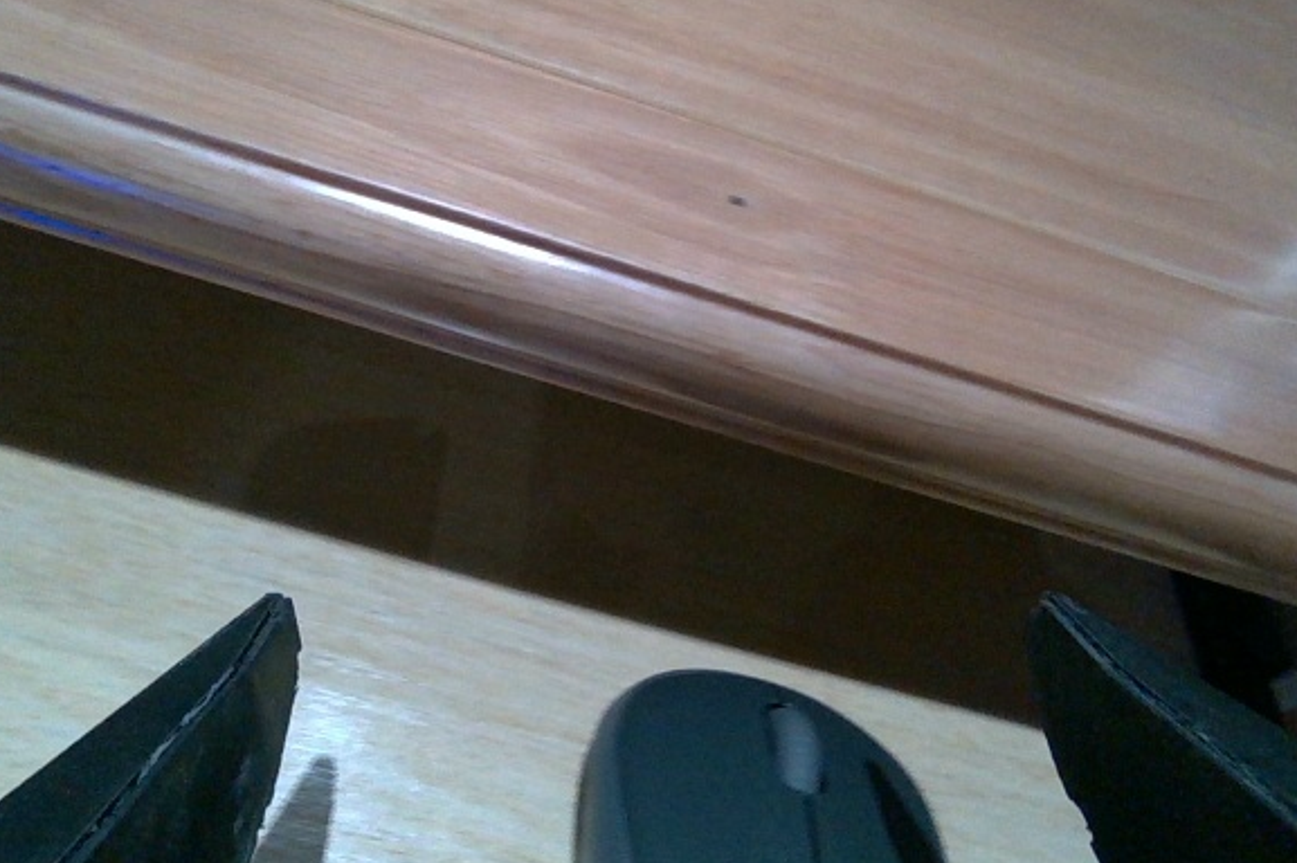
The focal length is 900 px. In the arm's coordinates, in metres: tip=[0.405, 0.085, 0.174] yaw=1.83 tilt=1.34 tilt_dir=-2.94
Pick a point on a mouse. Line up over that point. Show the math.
Mouse: pixel (760, 825)
Where the gripper would land: (524, 861)
Error right in the picture ≈ 0.029 m
Error up in the picture ≈ -0.004 m
Picture right, in the arm's axes = (cos(yaw), sin(yaw)) = (cos(1.83), sin(1.83)) = (-0.256, 0.967)
Picture up, in the arm's axes = (-sin(yaw), cos(yaw)) = (-0.967, -0.256)
Move = error right × picture right + error up × picture up = 0.029 × (-0.256, 0.967) + (-0.004) × (-0.967, -0.256) = (-0.004, 0.029) m
New position = tip + move = (0.405, 0.085) + (-0.004, 0.029) = (0.401, 0.114) m
Length of the move = √((-0.004)² + 0.029²) = 0.029 m
Lined up already (within 0.02 m)? 0.029 ≥ 0.02, so no
